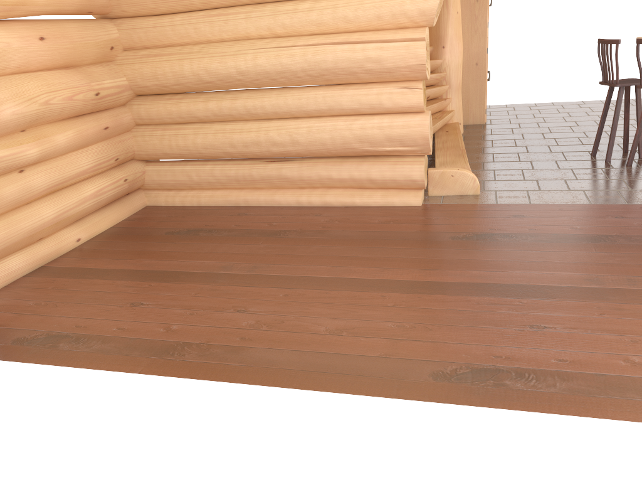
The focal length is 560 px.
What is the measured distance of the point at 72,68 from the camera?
519 cm

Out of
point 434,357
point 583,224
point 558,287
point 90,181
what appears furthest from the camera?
point 90,181

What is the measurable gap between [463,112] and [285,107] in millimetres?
4524

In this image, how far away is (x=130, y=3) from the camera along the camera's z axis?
5.58m

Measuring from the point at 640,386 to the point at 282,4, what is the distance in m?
4.35

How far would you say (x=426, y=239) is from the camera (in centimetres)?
461

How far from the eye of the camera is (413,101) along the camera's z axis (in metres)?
5.11

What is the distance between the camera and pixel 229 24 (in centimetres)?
540

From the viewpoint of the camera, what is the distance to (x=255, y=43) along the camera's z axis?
5.35 metres

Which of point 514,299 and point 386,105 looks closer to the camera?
point 514,299

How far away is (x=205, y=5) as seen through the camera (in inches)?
215

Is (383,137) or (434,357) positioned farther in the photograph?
(383,137)

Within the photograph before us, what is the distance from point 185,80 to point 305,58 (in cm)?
127

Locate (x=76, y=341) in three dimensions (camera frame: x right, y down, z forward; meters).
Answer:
(-1.54, 0.63, 3.51)

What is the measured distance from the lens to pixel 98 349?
3.40 m

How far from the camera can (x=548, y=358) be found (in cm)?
293

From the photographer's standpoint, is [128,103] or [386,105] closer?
[386,105]

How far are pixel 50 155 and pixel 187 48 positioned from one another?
1.72m

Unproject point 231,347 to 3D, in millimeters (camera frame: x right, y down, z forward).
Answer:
(-532, 629, 3289)

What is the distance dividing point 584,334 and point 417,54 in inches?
114

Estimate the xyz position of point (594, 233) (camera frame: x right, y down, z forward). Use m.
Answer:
(2.18, -0.06, 4.42)

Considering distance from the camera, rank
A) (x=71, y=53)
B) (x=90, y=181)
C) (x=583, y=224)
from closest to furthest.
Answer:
(x=583, y=224) < (x=71, y=53) < (x=90, y=181)

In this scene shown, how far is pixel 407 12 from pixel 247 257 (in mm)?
2570
